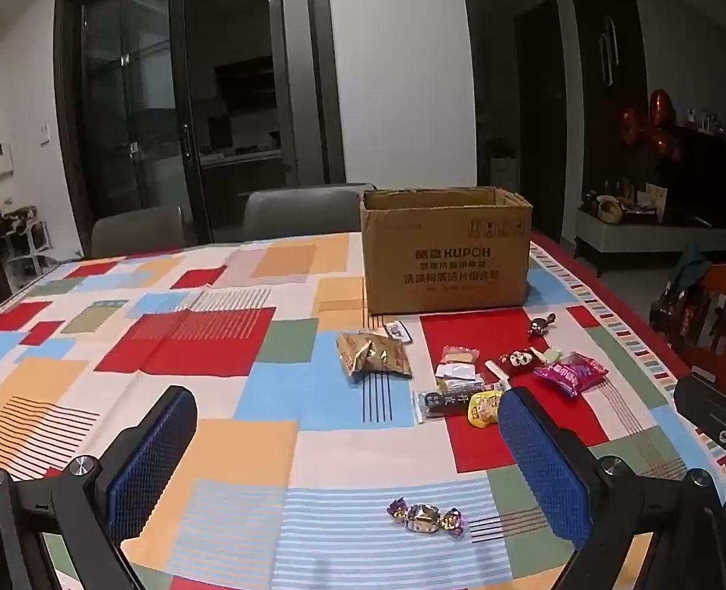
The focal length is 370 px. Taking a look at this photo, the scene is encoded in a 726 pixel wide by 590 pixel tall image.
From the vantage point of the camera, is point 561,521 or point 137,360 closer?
point 561,521

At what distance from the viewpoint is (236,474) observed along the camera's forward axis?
28.6cm

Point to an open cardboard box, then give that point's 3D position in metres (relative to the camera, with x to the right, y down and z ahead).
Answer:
(446, 254), at (0.111, -0.053, 0.477)

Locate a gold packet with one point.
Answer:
(372, 356)

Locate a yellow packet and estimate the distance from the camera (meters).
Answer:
[481, 406], 0.325 meters

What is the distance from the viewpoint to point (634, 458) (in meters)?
0.249

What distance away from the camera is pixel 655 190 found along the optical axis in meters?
1.981

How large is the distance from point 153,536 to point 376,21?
5.657 ft

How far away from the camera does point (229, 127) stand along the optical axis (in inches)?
138.11

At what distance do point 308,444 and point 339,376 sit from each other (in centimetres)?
10.5

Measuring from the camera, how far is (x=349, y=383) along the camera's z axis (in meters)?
0.398

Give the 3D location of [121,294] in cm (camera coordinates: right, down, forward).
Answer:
(-51.5, 0.3, 65.7)

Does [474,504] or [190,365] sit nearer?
[474,504]

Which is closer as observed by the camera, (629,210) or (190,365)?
(190,365)

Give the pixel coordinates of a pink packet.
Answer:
[568,370]

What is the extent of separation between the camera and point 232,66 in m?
3.086

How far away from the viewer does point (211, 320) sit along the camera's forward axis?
0.543 m

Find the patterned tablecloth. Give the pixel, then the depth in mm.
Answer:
(185, 332), 513 mm

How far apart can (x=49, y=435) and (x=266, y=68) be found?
3.817 metres

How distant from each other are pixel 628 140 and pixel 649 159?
298 mm

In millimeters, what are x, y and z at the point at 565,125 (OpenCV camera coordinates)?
(1635, -1332, 2375)

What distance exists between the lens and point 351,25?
1251 mm
